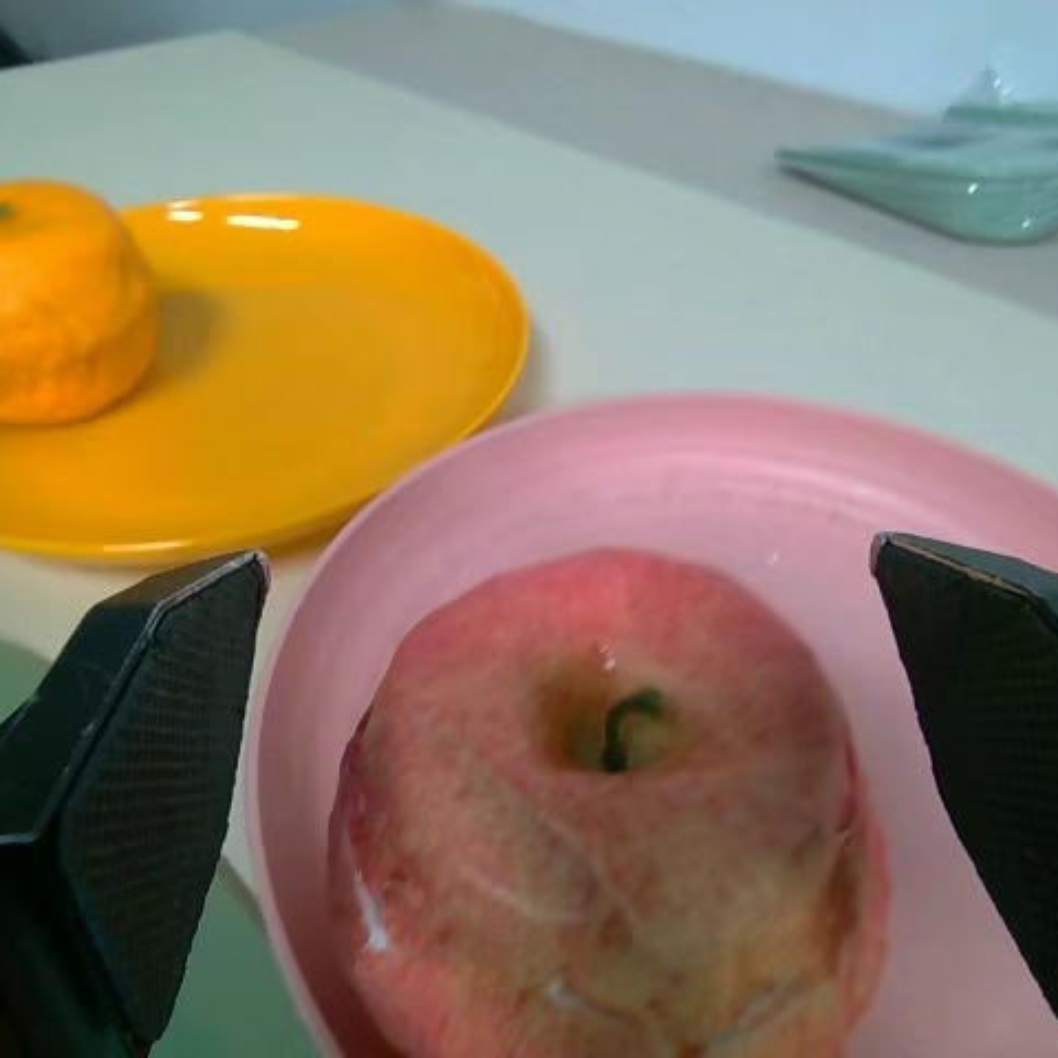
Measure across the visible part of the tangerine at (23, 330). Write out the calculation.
Physical span ~ 6.5 cm
Edges: (23, 184), (23, 424)
Span in the image = 424 - 184 = 240 px
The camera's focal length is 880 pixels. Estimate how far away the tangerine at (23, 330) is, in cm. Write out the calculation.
Distance = focal length * physical span / span in the image = 880 * 6.5 / 240 = 23.8 cm
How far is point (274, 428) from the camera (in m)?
0.250
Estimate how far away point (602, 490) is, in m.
0.217
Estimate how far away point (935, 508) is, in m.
0.206
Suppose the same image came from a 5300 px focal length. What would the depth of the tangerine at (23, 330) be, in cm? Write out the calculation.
Distance = focal length * physical span / span in the image = 5300 * 6.5 / 240 = 143.5 cm
